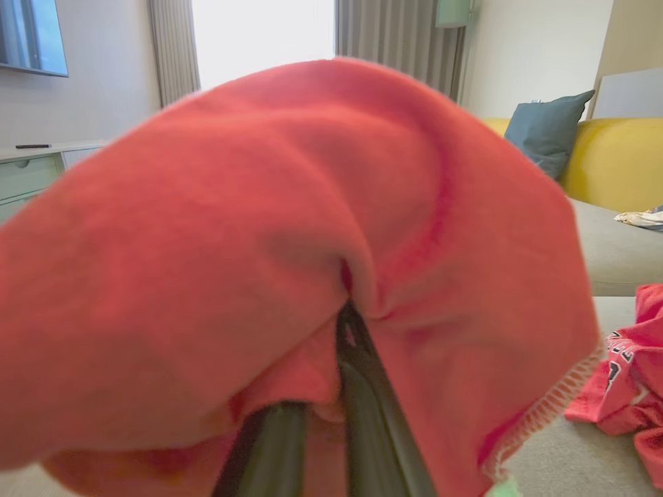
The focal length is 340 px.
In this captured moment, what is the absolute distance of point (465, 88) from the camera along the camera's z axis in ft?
11.02

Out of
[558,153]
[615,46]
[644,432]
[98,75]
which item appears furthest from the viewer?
[98,75]

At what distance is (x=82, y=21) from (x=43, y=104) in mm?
739

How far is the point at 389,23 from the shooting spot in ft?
10.72

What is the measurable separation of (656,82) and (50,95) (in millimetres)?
3001

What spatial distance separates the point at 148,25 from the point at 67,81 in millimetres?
1420

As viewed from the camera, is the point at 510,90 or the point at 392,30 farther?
the point at 392,30

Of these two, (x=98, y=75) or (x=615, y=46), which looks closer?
(x=615, y=46)

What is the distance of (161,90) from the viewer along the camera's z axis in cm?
329.7

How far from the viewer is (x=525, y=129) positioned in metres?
1.57

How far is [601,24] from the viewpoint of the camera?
173.1 centimetres

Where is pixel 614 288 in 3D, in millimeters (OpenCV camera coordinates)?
(549, 78, 668)

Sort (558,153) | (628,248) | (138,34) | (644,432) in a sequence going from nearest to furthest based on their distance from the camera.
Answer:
(644,432), (628,248), (558,153), (138,34)

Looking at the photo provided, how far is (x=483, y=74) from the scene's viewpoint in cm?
298.9

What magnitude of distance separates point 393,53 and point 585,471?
147.92 inches

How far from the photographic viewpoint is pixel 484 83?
296.3 cm

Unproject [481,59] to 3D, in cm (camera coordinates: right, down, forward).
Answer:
(131.0, -165.5, 301.5)

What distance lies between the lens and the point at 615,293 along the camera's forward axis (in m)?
0.66

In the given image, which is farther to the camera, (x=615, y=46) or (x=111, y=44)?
(x=111, y=44)

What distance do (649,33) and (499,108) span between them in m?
1.06

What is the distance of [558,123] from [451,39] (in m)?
2.43

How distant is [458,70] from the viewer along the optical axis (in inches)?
135.66

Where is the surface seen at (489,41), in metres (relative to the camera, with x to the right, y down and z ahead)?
(1.320, -1.736, 2.869)
